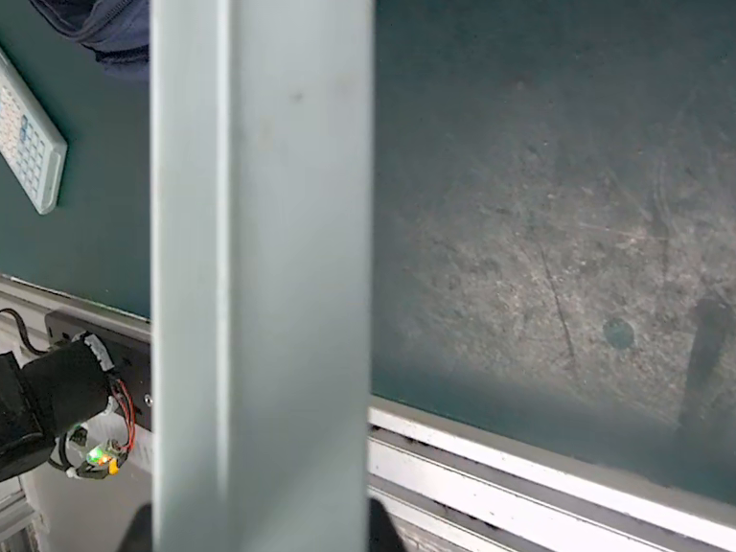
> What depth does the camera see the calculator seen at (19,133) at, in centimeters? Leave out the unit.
51.2
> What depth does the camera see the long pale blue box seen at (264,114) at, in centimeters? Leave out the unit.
6.7
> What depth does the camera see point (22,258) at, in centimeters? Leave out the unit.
62.0
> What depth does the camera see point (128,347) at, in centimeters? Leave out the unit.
51.2
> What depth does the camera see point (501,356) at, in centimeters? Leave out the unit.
30.6
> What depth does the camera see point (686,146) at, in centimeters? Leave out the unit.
23.4
